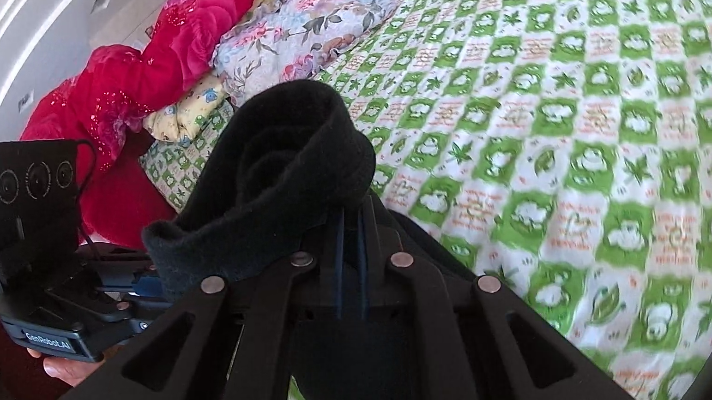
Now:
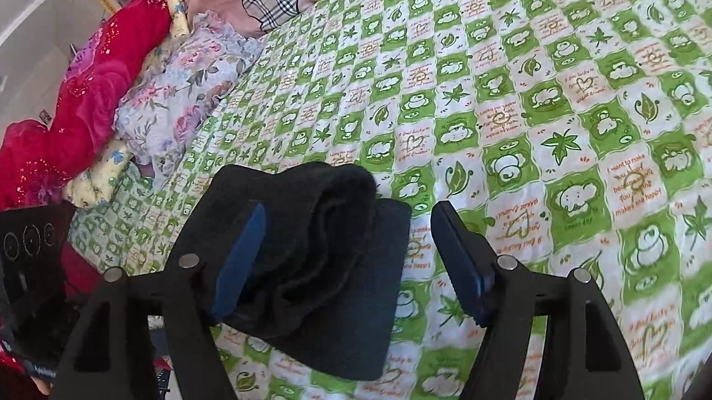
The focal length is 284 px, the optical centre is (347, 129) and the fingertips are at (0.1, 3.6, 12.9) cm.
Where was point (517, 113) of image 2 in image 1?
[693, 239]
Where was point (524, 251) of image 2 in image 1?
out of view
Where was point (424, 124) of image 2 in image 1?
[595, 202]
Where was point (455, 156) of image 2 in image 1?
[616, 274]
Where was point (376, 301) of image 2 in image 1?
out of view
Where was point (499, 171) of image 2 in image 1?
[649, 322]
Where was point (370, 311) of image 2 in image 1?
out of view
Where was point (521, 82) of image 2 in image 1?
[707, 190]
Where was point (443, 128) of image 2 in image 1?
[615, 219]
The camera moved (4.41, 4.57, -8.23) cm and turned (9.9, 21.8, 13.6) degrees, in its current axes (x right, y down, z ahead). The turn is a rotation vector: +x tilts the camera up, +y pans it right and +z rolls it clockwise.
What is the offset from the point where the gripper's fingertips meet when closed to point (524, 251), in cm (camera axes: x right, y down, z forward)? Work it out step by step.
Same point in image 1: out of view, so can't triangulate
Depth ~ 13.3 cm
Right of the camera ~ 10.5 cm
Down from the camera ~ 7.2 cm
Offset = (right, down, depth) - fingertips = (10.5, 7.2, 13.3) - (0.1, 3.6, 12.9) = (10.4, 3.6, 0.4) cm
Between the fingers? no
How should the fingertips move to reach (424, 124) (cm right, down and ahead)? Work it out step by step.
Same point in image 1: (595, 202)
Lens distortion: large, but it mostly cancels out here
Corrected for the turn = (595, 202) rotated by (-9.9, -21.8, -13.6) degrees = (465, 195)
Shift in y = 195 - 124 = 71 px
Pixels from centre = 195 - 129 = 66 px
Depth = (focal length * move down - pixels from centre * move ahead) / shift = (284 * 4.57 - 66 * (-8.23)) / 71 = (1297.88 - (-543.18)) / 71 = 1841.06 / 71 = 25.9 cm
Right of the camera ~ 7.2 cm
Down from the camera ~ -0.5 cm
Offset = (right, down, depth) - fingertips = (7.2, -0.5, 25.9) - (0.1, 3.6, 12.9) = (7.1, -4.1, 13.0) cm
Between the fingers? no
